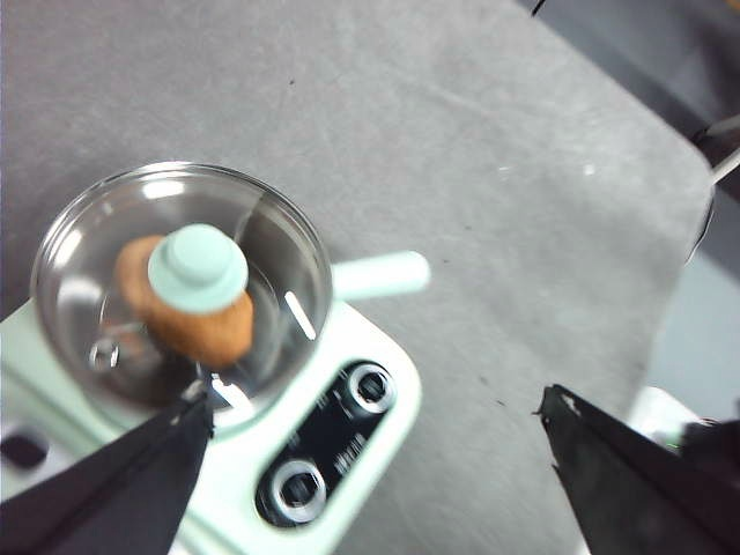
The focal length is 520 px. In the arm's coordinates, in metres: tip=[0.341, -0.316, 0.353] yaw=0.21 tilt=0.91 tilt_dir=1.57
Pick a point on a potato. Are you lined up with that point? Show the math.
Potato: at (212, 337)
Going straight down, the gripper lands at: (276, 518)
Offset right in the image ≈ -0.051 m
Offset up in the image ≈ 0.078 m
Image right, in the arm's axes = (cos(yaw), sin(yaw)) = (cos(0.21), sin(0.21)) = (0.978, 0.208)
Image up, in the arm's axes = (-sin(yaw), cos(yaw)) = (-0.208, 0.978)
Move = offset right · image right + offset up · image up = -0.051 · (0.978, 0.208) + 0.078 · (-0.208, 0.978) = (-0.066, 0.066) m
New position = tip + move = (0.341, -0.316) + (-0.066, 0.066) = (0.275, -0.250) m
Length of the move = √((-0.066)² + 0.066²) = 0.093 m
Lined up (within 0.02 m)? 0.093 ≥ 0.02, so no
